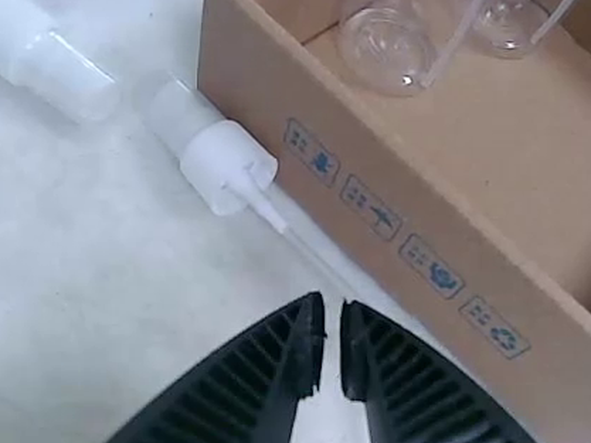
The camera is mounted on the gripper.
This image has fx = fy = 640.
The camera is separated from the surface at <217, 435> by 99 mm.
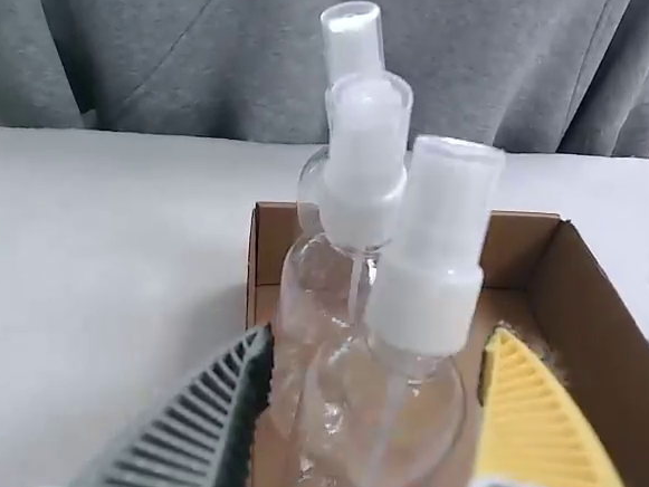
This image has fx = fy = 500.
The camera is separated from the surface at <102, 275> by 284 mm.
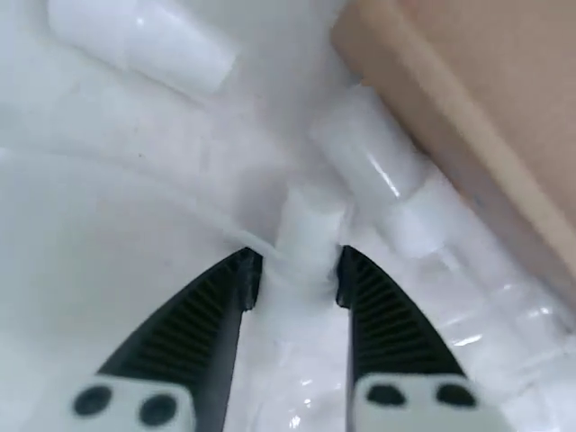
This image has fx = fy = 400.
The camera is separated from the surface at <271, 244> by 125 mm.
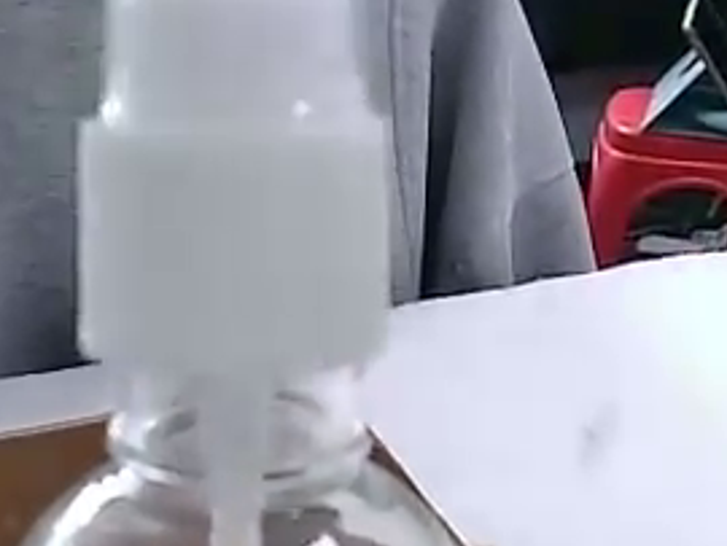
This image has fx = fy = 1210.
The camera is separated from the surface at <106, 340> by 91 mm.
